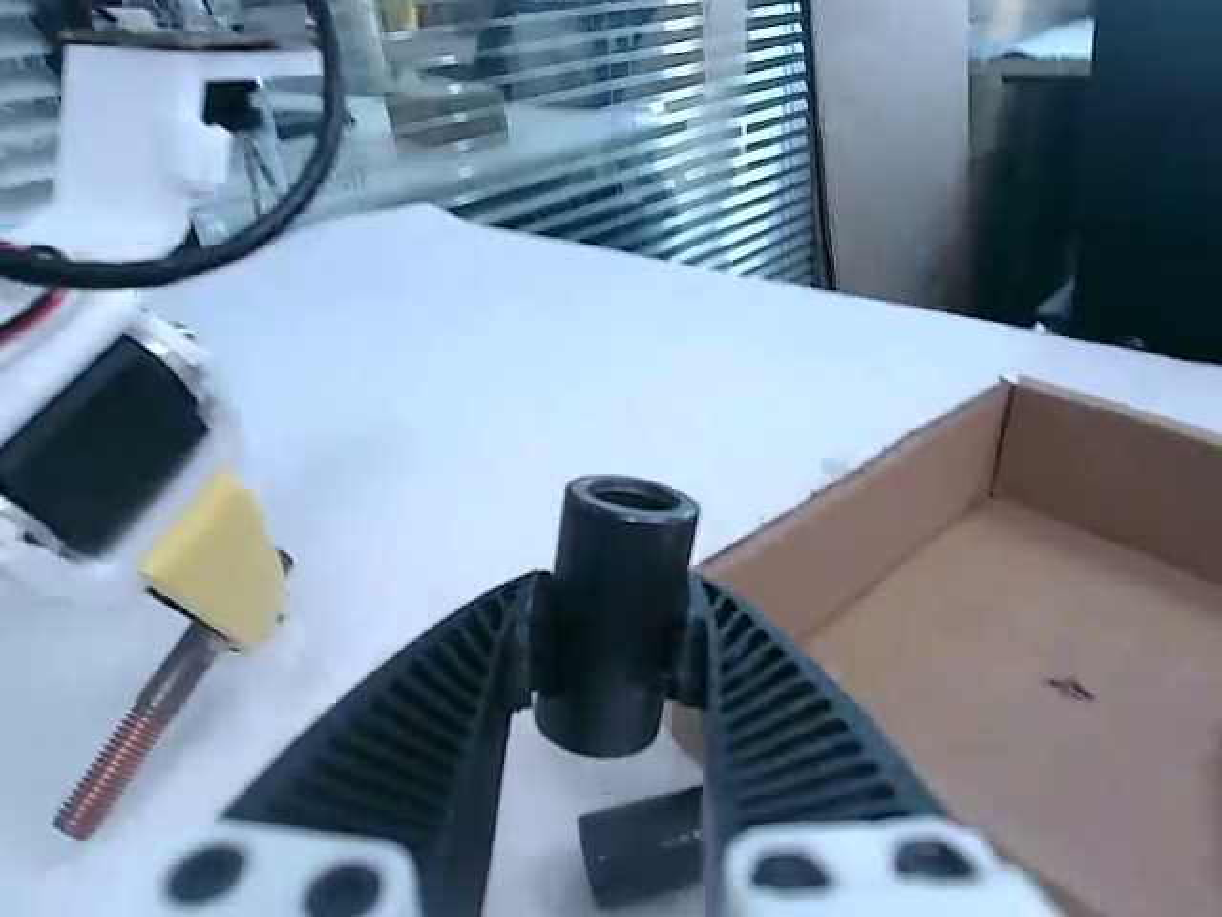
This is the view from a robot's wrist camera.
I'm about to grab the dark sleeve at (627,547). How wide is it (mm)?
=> 21 millimeters
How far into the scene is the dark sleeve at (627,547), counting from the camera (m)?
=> 0.110 meters
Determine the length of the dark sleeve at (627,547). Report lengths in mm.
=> 39 millimeters
